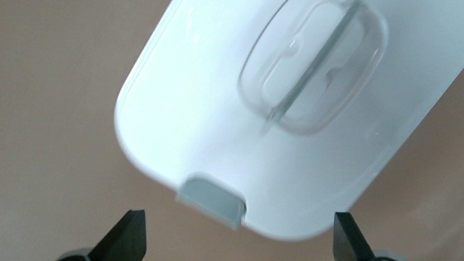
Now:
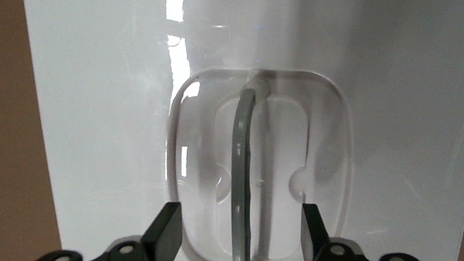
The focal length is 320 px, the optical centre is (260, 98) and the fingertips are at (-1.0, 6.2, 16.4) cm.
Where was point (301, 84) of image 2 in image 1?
[370, 21]
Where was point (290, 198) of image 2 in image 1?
[323, 80]
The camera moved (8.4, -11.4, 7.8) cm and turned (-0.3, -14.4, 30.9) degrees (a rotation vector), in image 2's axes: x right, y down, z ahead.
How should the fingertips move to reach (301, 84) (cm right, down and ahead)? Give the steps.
Same point in image 1: (370, 21)
Lens distortion: small
Corrected for the turn = (370, 21) rotated by (0.3, 14.4, -30.9) degrees = (401, -62)
Disparity in y = -62 - 84 = -146 px
Pixels from centre = -62 - 98 = -160 px
Depth = (focal length * move down - pixels from centre * move ahead) / disparity = (320 * (-11.4) - (-160) * 7.8) / (-146) = (-3648 - (-1248)) / (-146) = -2400 / (-146) = 16.4 cm
Right of the camera = (x - centre x) * depth / focal length = (301 - 260) * 16.4 / 320 = 2.1 cm
Down from the camera = (y - centre y) * depth / focal length = (84 - 98) * 16.4 / 320 = -0.7 cm
Offset = (right, down, depth) - fingertips = (2.1, -0.7, 16.4) - (-1.0, 6.2, 16.4) = (3.1, -6.9, 0.0) cm
Between the fingers? no
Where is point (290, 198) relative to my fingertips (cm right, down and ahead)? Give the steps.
Same point in image 1: (323, 80)
Lens distortion: small
Corrected for the turn = (323, 80) rotated by (0.3, 14.4, -30.9) degrees = (388, 22)
Disparity in y = 22 - 198 = -176 px
Pixels from centre = 22 - 98 = -76 px
Depth = (focal length * move down - pixels from centre * move ahead) / disparity = (320 * (-11.4) - (-76) * 7.8) / (-176) = (-3648 - (-592.8)) / (-176) = -3055.2 / (-176) = 17.4 cm
Right of the camera = (x - centre x) * depth / focal length = (290 - 260) * 17.4 / 320 = 1.6 cm
Down from the camera = (y - centre y) * depth / focal length = (198 - 98) * 17.4 / 320 = 5.4 cm
Offset = (right, down, depth) - fingertips = (1.6, 5.4, 17.4) - (-1.0, 6.2, 16.4) = (2.6, -0.8, 1.0) cm
Between the fingers? maybe
